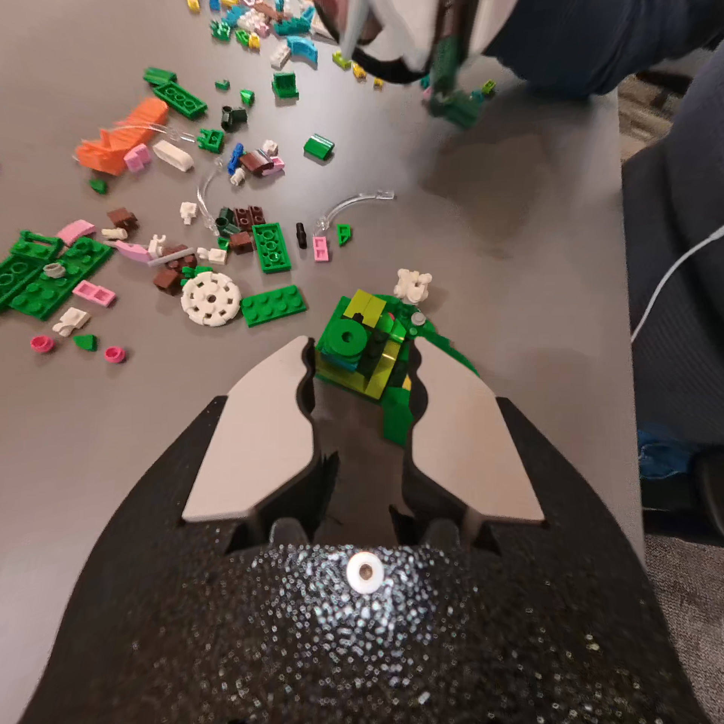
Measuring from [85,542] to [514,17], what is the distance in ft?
1.333

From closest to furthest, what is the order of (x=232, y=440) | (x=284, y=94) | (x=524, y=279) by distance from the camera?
(x=232, y=440) < (x=524, y=279) < (x=284, y=94)

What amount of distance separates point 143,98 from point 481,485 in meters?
0.306

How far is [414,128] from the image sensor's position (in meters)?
0.244

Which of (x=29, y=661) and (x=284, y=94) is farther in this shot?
(x=284, y=94)

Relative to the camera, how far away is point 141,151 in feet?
0.597

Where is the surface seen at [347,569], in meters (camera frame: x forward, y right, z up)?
(0.050, -0.002, -0.034)

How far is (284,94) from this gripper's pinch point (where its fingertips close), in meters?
0.217

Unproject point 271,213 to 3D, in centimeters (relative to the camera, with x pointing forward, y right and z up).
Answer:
(19.1, -5.7, 9.3)

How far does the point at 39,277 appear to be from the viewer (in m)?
0.149

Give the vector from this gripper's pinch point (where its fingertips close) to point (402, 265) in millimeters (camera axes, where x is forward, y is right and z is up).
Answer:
(49, 26, 52)

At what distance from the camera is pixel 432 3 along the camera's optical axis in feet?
0.266

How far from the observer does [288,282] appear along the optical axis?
0.572ft

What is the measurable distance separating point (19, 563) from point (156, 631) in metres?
0.125

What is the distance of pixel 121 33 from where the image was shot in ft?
0.747

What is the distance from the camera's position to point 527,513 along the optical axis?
62mm

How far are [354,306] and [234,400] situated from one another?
0.248ft

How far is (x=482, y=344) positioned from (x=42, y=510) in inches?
8.57

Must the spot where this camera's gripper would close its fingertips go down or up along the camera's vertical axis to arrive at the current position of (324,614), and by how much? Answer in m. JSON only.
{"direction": "down", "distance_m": 0.047}

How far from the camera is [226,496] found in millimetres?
65

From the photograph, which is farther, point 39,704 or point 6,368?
point 6,368

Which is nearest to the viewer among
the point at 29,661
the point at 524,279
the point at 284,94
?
the point at 29,661

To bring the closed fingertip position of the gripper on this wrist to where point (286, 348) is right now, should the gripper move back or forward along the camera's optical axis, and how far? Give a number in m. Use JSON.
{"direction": "back", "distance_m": 0.028}

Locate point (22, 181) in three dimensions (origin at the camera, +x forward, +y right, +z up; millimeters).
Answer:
(169, -190, 101)

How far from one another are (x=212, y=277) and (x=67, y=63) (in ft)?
0.684

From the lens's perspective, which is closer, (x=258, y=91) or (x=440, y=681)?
(x=440, y=681)

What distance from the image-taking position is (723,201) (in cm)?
17.8
